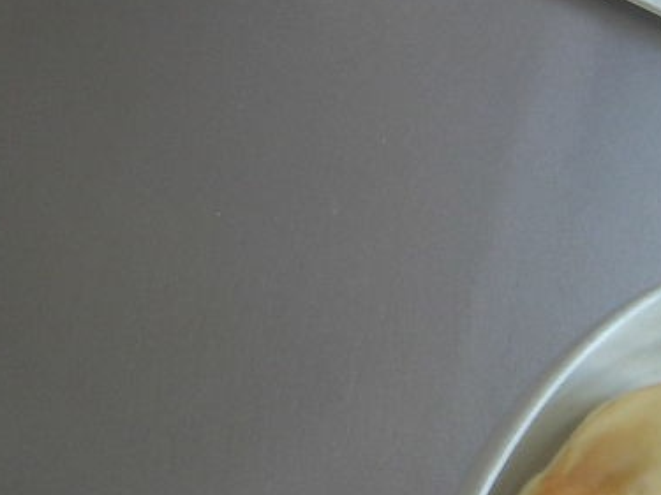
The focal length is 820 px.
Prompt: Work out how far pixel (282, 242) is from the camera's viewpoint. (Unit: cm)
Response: 34.4 cm.

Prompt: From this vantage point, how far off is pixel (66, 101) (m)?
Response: 0.309 m.

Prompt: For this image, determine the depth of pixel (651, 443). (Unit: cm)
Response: 17.7 cm.

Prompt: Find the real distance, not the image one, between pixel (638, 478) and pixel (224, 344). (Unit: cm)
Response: 19.1 cm.

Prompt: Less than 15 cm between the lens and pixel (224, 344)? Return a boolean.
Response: False

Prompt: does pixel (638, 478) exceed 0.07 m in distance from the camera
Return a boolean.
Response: True

